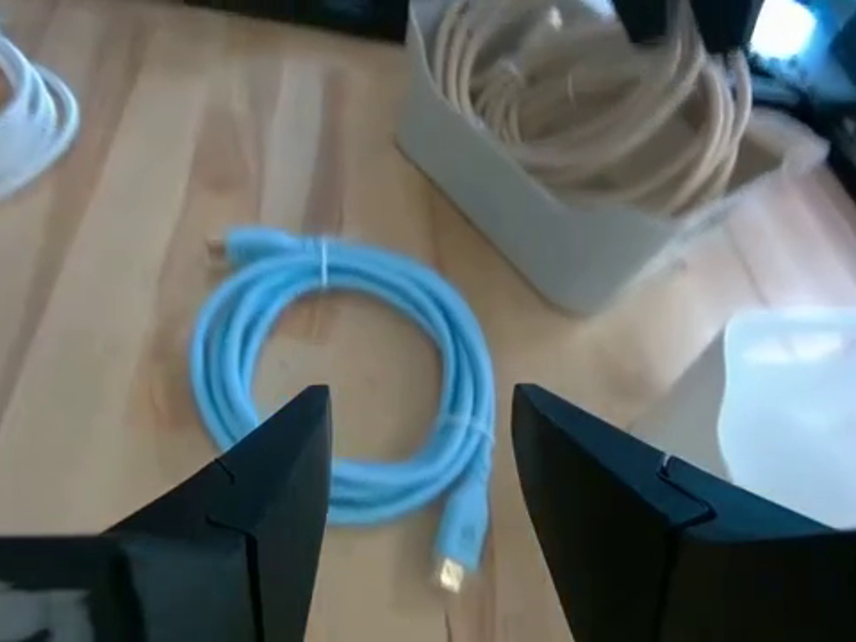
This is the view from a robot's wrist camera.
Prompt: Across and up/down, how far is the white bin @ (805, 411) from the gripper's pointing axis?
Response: right 8.2 inches / down 3.7 inches

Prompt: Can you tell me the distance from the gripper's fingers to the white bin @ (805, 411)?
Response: 11.1 inches

